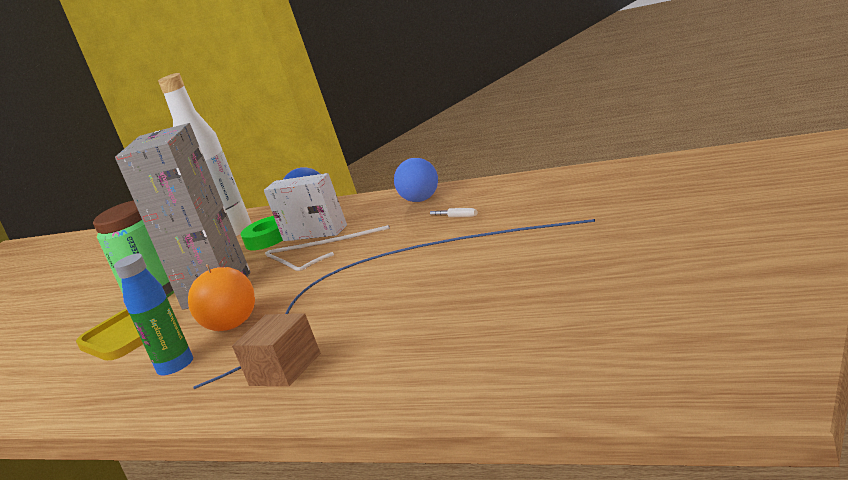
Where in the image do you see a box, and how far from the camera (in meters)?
[305, 207], 1.384 meters

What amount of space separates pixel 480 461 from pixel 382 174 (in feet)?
11.634

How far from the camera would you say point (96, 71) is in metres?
3.865

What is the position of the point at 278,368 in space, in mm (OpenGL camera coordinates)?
(-139, -123, -1042)

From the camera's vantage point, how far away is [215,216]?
129.8 cm

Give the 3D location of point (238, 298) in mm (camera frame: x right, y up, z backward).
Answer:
(-202, -64, -1186)

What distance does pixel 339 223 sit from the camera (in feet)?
4.567

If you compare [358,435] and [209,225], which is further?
[209,225]

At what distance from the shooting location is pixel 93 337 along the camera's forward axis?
1.314 meters

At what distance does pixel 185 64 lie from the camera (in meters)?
3.691

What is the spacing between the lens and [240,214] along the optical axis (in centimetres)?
150.7

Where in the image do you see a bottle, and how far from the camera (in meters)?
(153, 316), 1.133 meters

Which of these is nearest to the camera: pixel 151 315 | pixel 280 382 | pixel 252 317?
pixel 280 382

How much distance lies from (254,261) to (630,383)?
2.138ft

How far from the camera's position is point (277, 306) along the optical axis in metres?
1.236

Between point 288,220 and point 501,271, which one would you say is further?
point 288,220

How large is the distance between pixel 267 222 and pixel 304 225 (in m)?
0.086

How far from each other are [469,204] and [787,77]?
2.974m

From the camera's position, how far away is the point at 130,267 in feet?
3.665
